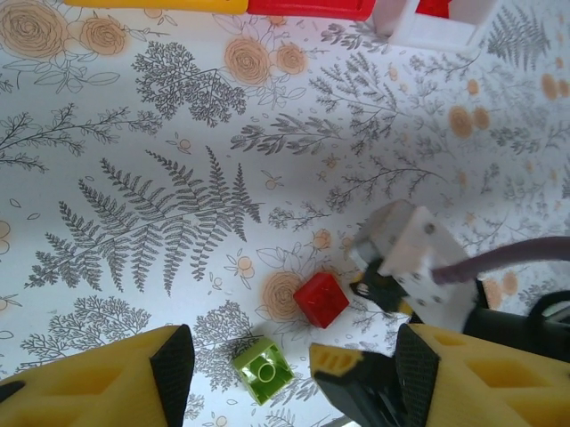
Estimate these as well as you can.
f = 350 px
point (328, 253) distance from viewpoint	12 inches
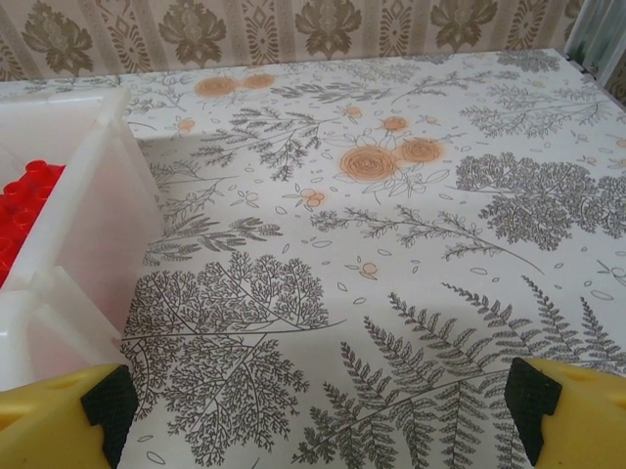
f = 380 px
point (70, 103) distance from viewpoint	7 inches
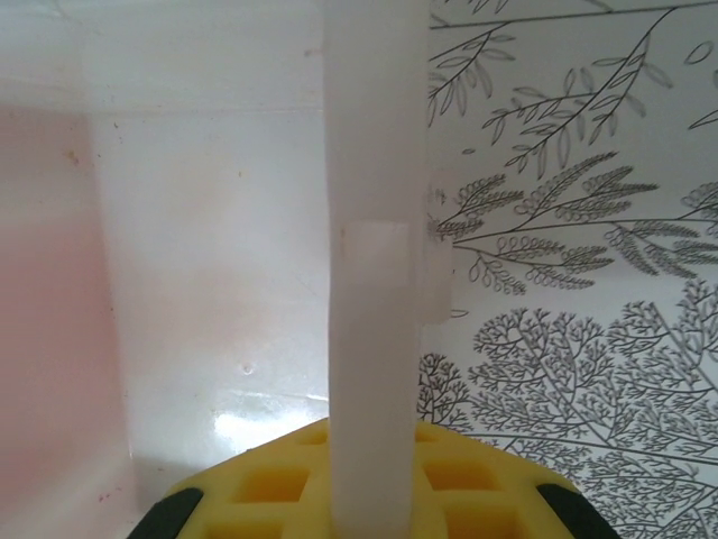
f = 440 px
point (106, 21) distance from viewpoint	5 inches
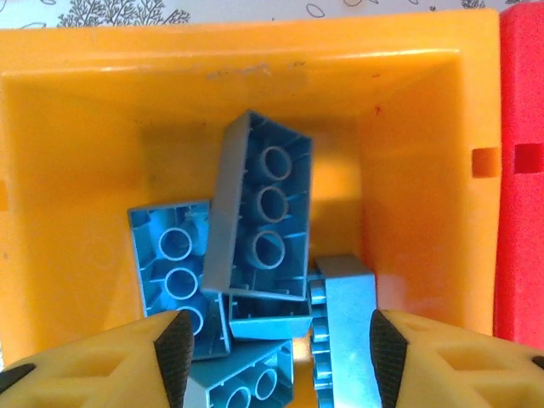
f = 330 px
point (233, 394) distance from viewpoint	5 inches
